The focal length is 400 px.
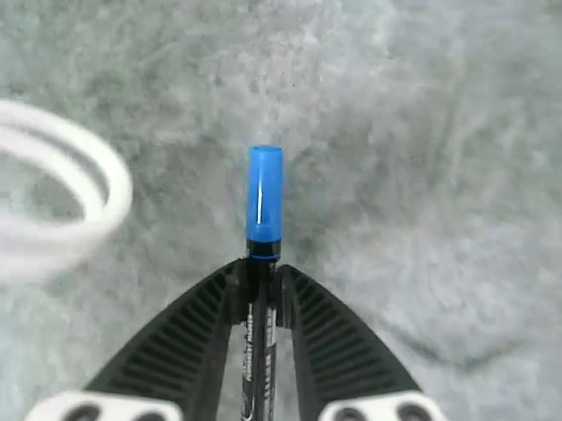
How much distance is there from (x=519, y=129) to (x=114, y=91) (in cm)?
16.3

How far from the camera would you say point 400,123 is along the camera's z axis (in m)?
0.160

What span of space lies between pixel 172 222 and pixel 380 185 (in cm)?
9.3

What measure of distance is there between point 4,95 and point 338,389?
0.180 m

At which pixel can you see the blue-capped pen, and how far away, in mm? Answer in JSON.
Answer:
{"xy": [263, 197], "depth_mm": 128}

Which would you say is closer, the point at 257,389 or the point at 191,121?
the point at 257,389

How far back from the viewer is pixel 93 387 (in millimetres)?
81

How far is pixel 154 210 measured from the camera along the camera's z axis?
182mm

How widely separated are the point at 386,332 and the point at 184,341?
4.68 inches

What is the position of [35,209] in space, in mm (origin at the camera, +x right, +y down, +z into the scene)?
(-112, 0, 188)

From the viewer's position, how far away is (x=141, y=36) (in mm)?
160

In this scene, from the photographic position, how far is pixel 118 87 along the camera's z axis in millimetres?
167

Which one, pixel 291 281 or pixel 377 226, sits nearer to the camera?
pixel 291 281

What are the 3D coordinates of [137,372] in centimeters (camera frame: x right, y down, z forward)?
(-3.0, 3.4, 8.6)

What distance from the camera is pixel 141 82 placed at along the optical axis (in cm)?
16.5

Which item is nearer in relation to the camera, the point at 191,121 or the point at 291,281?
the point at 291,281

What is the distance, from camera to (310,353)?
9.5 cm

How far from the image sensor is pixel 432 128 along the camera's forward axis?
15.9cm
